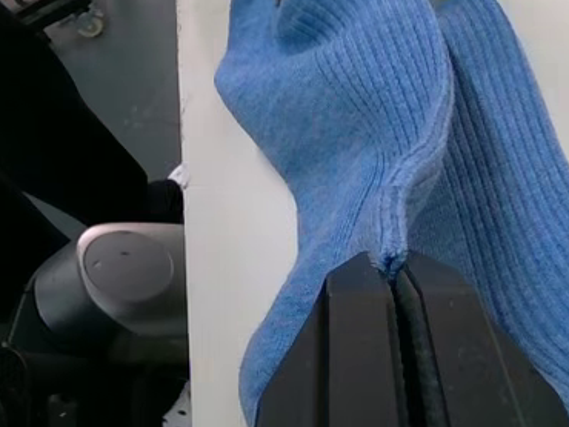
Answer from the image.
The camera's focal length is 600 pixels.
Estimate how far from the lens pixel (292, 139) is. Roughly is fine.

20 cm

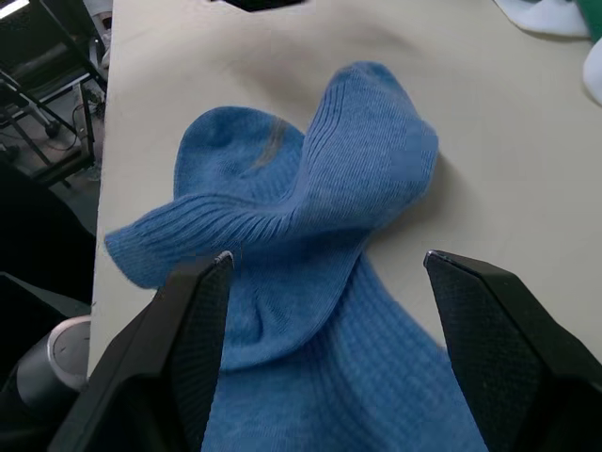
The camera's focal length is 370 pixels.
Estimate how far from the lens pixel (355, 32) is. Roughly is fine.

26 cm

